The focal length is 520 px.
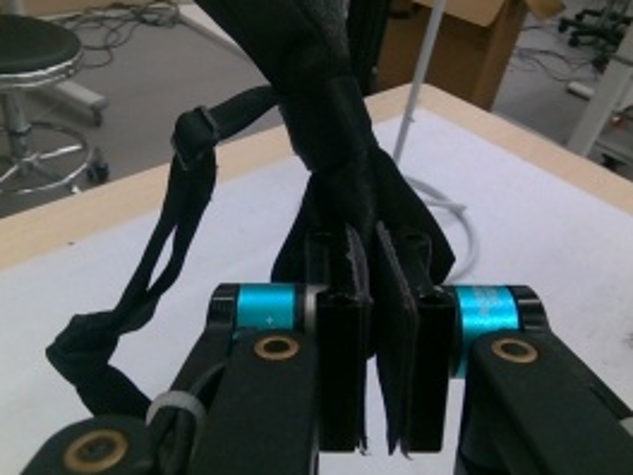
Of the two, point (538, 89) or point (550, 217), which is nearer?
point (550, 217)

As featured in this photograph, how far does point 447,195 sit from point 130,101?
160.8cm

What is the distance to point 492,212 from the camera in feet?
1.43

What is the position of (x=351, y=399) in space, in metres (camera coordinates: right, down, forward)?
(0.005, 0.026, 0.082)

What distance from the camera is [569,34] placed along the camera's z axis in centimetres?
341.5

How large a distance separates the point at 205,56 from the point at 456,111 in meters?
1.82

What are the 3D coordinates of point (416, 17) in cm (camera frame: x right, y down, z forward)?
(35.8, -79.0, 188.0)

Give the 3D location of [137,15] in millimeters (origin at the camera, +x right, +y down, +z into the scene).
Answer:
(-833, -1033, 2417)

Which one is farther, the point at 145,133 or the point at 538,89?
the point at 538,89

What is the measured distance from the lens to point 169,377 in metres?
0.27

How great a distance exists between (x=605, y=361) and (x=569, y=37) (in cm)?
366.3

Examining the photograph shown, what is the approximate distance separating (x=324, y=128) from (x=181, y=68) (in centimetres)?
214.4

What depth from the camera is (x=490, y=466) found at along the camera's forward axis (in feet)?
0.24

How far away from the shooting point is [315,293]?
0.280 feet

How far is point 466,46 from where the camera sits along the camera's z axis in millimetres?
1913

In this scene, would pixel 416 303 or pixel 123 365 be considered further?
pixel 123 365

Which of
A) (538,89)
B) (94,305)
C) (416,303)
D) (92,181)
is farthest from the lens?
(538,89)

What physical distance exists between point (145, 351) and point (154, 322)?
0.02 meters

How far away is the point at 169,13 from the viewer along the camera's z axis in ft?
8.18

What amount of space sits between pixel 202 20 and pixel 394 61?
0.99 meters

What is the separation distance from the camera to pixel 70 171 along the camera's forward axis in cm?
134.8

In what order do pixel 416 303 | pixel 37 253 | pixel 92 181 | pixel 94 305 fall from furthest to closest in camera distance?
pixel 92 181 → pixel 37 253 → pixel 94 305 → pixel 416 303

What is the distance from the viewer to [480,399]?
0.227 ft
